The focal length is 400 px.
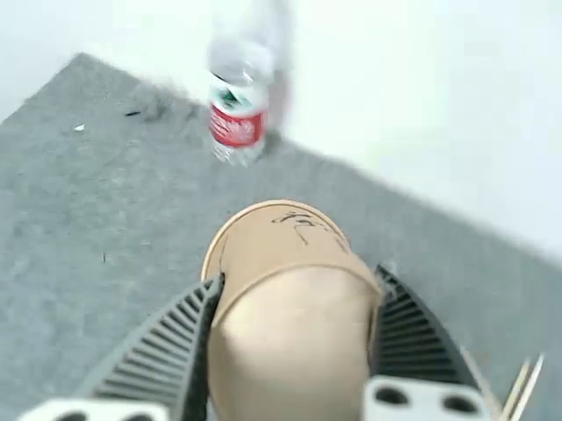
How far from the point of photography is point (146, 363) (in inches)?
3.40

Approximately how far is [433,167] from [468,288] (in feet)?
0.464

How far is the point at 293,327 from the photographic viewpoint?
0.329 feet

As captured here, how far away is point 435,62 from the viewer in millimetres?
361

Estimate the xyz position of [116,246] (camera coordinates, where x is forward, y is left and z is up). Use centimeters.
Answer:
(39.9, 15.6, -4.1)

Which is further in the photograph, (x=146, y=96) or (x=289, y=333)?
(x=146, y=96)

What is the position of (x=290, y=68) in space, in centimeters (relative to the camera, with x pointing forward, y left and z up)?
(43.2, -1.9, 14.8)

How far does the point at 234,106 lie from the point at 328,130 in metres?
0.129

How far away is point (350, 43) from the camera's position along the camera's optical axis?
0.380m

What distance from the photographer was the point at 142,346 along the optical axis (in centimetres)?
9.1

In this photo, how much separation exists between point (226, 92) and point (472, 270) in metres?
0.338

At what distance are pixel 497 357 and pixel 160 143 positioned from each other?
1.421 ft

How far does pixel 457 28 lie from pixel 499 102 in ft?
0.273

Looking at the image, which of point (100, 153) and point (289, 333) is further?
point (100, 153)

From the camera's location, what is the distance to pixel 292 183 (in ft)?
1.516

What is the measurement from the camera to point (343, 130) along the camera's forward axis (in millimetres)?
469

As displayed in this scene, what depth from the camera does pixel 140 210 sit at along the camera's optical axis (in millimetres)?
418

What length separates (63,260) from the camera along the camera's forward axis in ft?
1.261

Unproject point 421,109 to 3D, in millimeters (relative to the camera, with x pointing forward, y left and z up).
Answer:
(404, -150, 97)

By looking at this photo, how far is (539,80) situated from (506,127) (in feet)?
0.189
